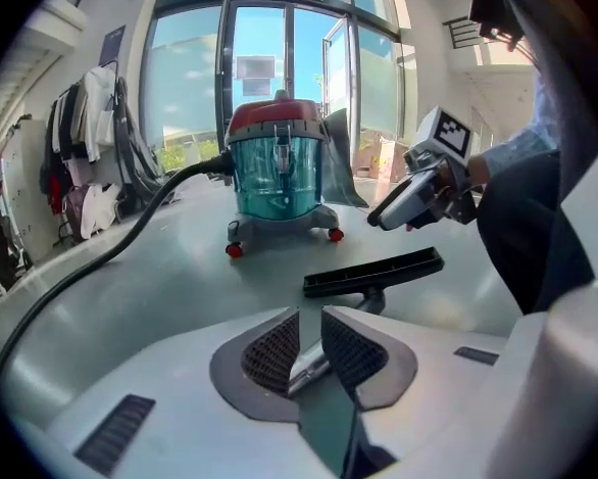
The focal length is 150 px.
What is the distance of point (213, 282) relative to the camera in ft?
1.169

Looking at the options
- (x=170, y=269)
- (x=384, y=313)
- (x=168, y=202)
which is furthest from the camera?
(x=168, y=202)

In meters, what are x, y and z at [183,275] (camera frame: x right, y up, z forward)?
(-0.323, -0.102, 0.373)

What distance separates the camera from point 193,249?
484mm

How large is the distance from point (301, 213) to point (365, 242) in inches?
9.34

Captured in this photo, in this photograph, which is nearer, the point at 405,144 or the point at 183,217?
the point at 183,217

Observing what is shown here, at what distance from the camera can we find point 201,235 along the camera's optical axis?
57.8 centimetres

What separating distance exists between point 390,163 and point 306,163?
6.175ft

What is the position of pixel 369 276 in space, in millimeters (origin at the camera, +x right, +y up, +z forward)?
(124, -66, 253)

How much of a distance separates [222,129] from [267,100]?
1.487 m

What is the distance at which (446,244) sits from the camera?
17.64 inches

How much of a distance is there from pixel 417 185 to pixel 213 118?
2.016 metres

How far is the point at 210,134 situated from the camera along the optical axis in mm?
1389

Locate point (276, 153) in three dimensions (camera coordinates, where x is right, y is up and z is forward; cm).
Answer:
(-5.8, 20.9, 34.4)

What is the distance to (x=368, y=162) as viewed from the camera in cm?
200.4

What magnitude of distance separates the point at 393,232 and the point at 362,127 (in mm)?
2078

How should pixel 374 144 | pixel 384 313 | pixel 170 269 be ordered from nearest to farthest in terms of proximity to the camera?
pixel 384 313
pixel 170 269
pixel 374 144

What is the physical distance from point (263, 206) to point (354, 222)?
39.8 cm

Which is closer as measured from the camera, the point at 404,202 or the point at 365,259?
the point at 404,202

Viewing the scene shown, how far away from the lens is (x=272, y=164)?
1.182 feet

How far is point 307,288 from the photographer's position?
11.84 inches

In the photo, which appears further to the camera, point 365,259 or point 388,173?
point 388,173

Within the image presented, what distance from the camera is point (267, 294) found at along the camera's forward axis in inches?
12.82
